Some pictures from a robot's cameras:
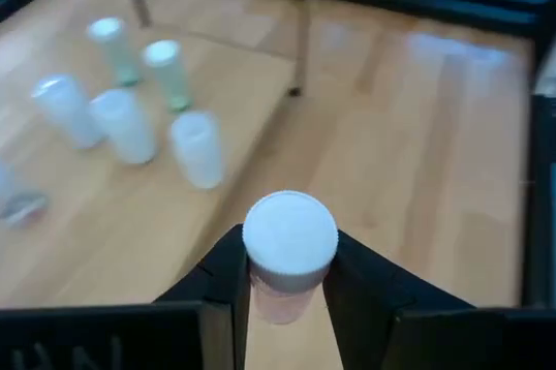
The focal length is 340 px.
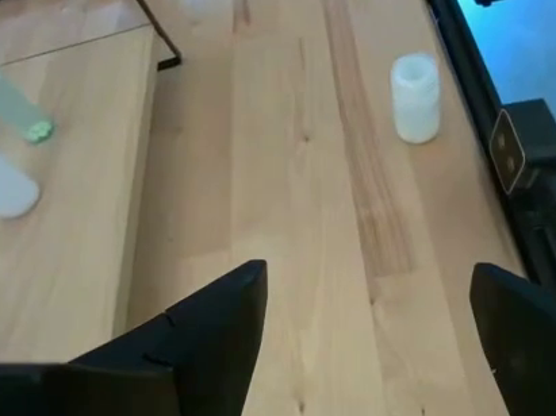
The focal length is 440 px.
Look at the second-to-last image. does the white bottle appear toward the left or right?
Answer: left
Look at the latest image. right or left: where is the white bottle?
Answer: right
